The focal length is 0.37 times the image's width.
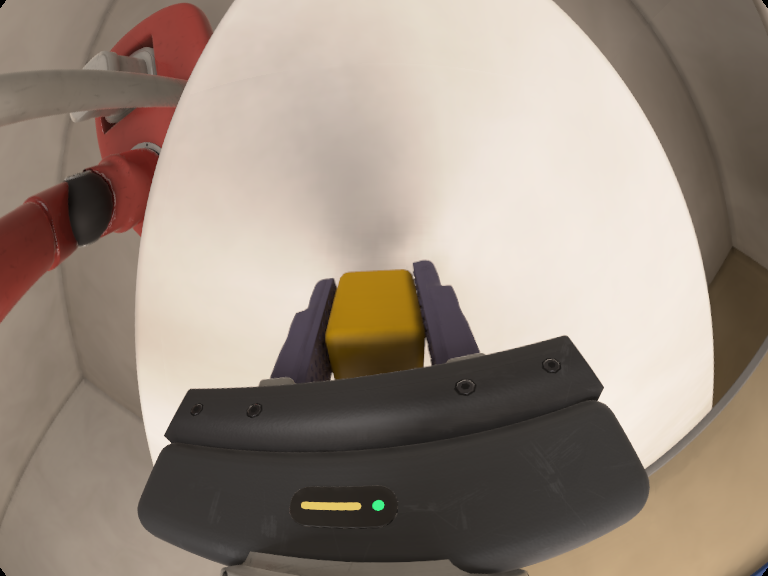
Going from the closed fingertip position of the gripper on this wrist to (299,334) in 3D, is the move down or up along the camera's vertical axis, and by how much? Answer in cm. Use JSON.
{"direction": "down", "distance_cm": 2.0}

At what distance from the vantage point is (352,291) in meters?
0.127

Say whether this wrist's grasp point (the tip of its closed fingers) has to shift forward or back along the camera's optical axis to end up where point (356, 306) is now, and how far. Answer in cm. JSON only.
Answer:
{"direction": "back", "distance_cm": 3.7}

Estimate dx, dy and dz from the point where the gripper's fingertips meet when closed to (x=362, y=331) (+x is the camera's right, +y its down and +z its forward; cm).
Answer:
(-0.4, 1.7, -5.0)

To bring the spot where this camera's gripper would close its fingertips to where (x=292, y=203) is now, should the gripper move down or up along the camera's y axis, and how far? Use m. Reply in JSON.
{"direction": "up", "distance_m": 0.051}

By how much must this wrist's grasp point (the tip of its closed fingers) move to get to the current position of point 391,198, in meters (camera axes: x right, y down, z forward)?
(0.009, -0.053, 0.015)

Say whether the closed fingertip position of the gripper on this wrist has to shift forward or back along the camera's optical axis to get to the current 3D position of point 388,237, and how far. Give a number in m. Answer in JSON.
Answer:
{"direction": "forward", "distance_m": 0.027}

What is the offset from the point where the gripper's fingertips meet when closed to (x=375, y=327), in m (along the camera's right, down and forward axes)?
(0.001, 0.016, -0.049)

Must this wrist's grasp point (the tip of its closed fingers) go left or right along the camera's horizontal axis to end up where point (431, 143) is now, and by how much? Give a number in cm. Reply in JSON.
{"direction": "right", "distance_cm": 3.2}

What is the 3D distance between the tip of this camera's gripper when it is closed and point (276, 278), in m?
0.082

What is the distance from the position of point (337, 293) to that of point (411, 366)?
4.7 cm

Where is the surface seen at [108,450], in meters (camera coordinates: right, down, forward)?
(-2.172, 1.281, 1.230)

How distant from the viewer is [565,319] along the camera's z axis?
0.714 ft

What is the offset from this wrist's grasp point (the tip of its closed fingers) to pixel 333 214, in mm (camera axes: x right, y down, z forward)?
(-27, -44, 19)

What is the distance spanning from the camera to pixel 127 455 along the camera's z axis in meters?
1.331

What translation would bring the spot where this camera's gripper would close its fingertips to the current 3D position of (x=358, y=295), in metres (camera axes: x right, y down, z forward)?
(-0.007, 0.004, -0.029)

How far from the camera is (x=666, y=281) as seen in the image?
0.658 ft

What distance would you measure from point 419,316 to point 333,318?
33mm

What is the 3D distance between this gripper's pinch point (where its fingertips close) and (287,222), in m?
0.073

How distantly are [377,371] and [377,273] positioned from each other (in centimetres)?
5.1
